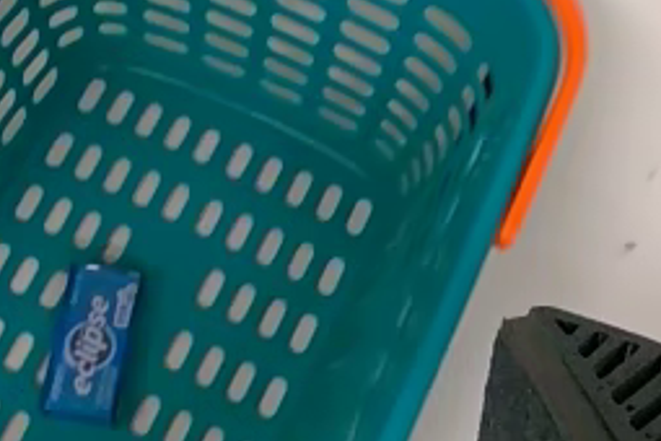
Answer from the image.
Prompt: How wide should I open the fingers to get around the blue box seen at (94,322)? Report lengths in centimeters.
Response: 3.6

